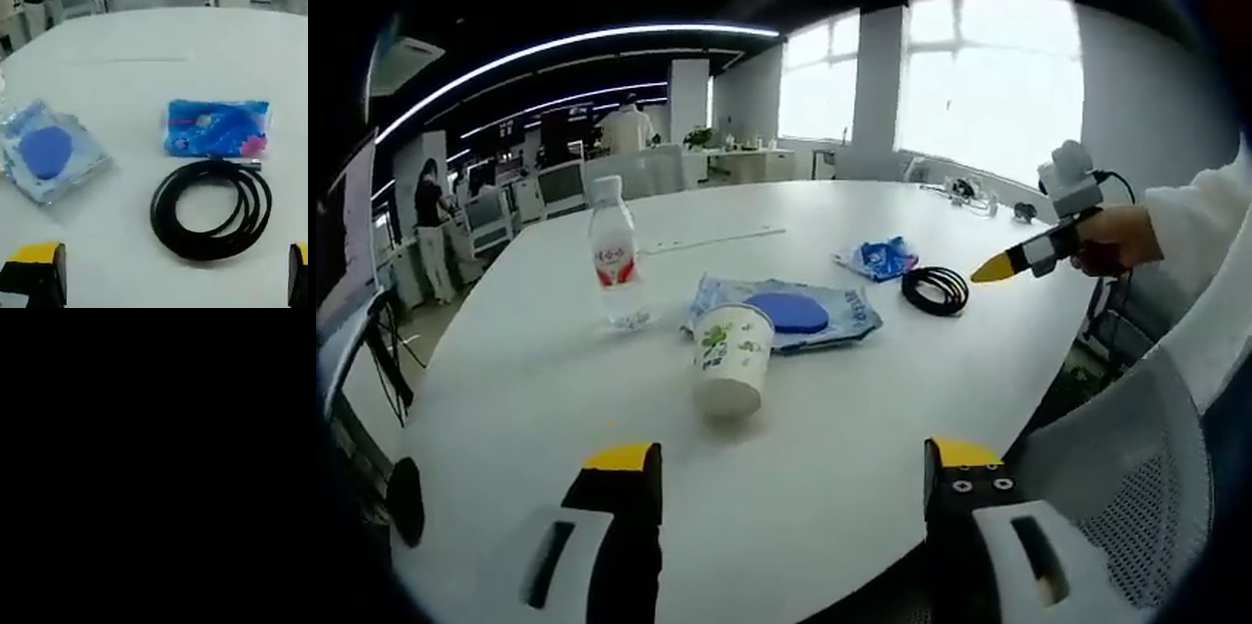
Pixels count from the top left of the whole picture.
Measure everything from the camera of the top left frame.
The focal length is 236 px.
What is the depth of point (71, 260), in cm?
19.0
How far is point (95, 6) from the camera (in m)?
2.690
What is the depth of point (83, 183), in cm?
25.9
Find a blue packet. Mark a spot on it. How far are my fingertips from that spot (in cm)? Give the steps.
Where the fingertips would meet: pixel (192, 236), depth ≈ 12.8 cm
Blue packet: pixel (217, 127), depth ≈ 29.4 cm
Ahead = object depth − fingertip depth = 29.4 − 12.8 = 16.6 cm
Right of the fingertips ≈ 4.5 cm
Down from the fingertips ≈ -7.2 cm
Straight-line distance = √(ahead² + right² + down²) = √(16.6² + 4.5² + (-7.2)²) = 18.6 cm
